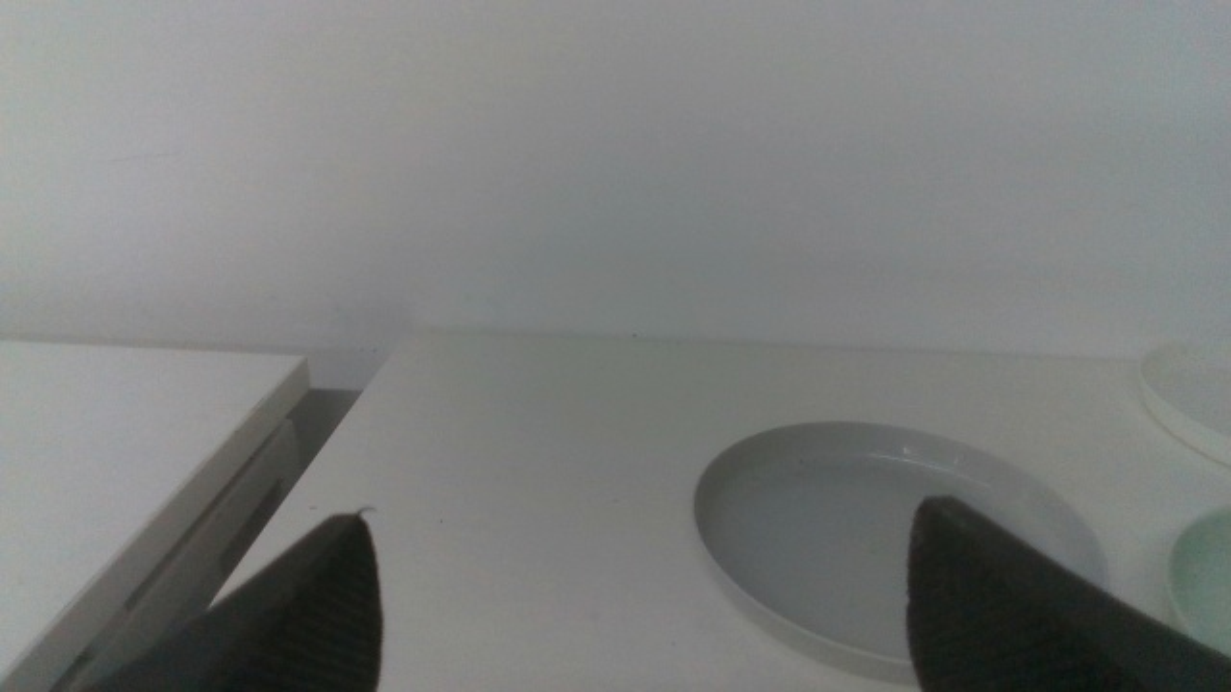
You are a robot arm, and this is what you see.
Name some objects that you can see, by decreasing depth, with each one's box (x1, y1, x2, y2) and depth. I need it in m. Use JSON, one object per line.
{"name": "white bowl", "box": [1139, 342, 1231, 465], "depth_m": 0.595}
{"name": "gray plate", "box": [694, 423, 1106, 682], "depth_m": 0.445}
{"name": "light green bowl", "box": [1168, 507, 1231, 655], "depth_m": 0.413}

